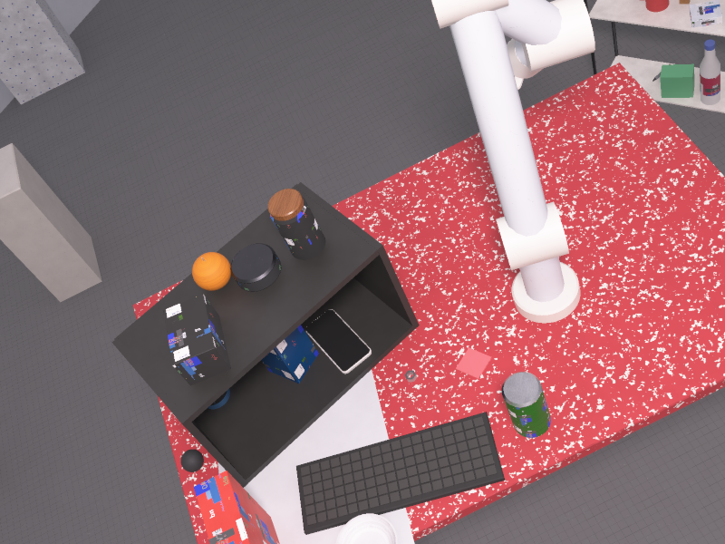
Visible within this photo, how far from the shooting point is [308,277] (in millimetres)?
1681

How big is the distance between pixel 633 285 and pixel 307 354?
2.038 feet

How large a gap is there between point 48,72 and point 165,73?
0.518 meters

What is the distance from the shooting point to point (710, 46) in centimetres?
287.1

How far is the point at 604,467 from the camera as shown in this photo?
2.471m

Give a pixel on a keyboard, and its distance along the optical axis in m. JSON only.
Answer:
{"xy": [399, 472], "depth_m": 1.690}

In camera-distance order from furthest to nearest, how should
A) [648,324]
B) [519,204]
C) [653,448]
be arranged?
[653,448] > [648,324] > [519,204]

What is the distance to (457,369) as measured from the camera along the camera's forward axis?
70.61 inches

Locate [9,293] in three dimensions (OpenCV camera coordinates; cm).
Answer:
(-126.0, 7.6, 347.3)

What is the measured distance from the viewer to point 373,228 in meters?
2.052

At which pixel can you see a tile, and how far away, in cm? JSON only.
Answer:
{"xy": [473, 363], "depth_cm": 179.0}

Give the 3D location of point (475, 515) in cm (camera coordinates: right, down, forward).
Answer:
(28.9, 62.4, 249.6)

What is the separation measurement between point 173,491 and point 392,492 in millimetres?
1296

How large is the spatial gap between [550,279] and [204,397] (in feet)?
2.100

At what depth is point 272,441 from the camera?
180.6 centimetres

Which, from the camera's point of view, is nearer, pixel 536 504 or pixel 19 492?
pixel 536 504

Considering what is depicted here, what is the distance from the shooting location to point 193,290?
1.741 m

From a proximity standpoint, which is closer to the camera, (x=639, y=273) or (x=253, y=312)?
(x=253, y=312)

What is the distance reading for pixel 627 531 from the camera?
92.97 inches
